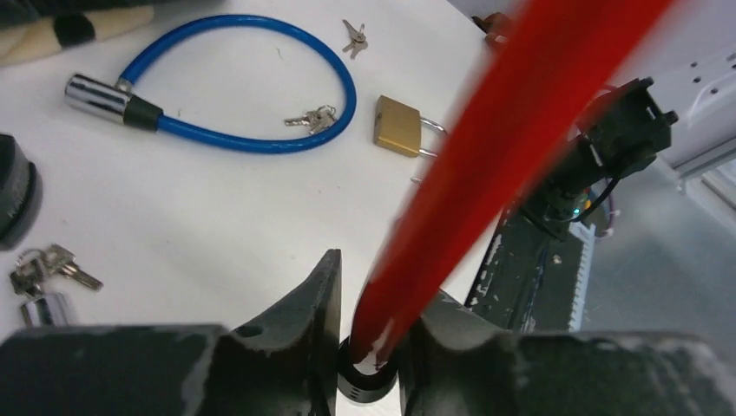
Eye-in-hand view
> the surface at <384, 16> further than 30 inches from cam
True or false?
false
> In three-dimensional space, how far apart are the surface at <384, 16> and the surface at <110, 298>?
18.8 inches
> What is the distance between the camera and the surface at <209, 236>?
11.1 inches
